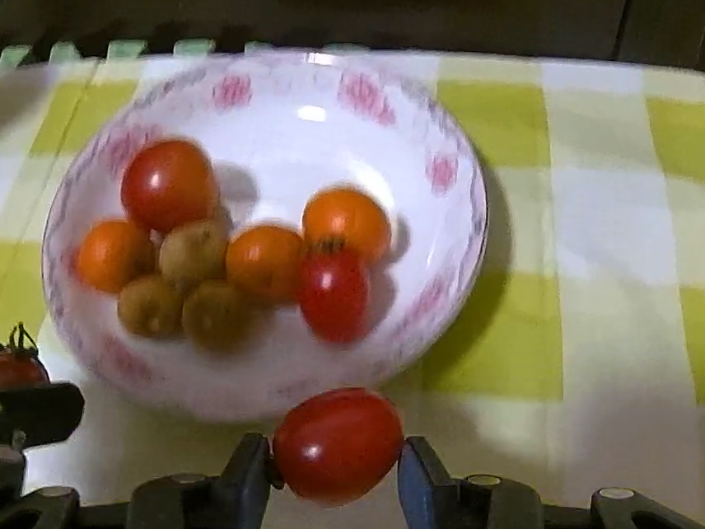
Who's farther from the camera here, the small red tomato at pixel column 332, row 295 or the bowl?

bowl

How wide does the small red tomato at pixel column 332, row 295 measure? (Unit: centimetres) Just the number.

2.5

